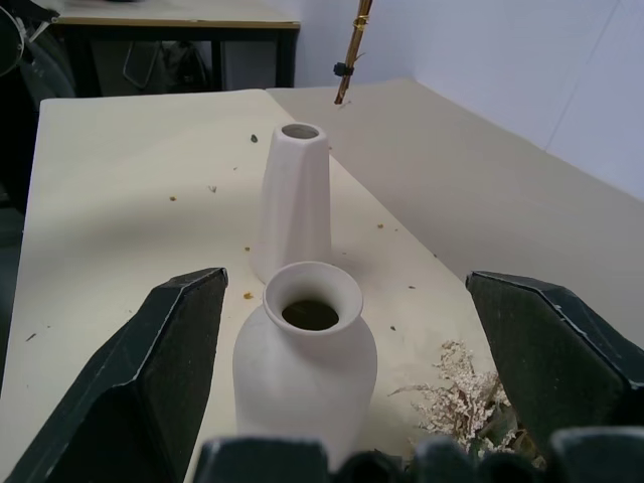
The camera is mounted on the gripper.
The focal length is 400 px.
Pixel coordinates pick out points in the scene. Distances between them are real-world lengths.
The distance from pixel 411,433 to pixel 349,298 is 14.9cm.
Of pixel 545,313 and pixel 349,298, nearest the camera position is pixel 545,313.
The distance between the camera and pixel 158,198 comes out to 46.6cm.
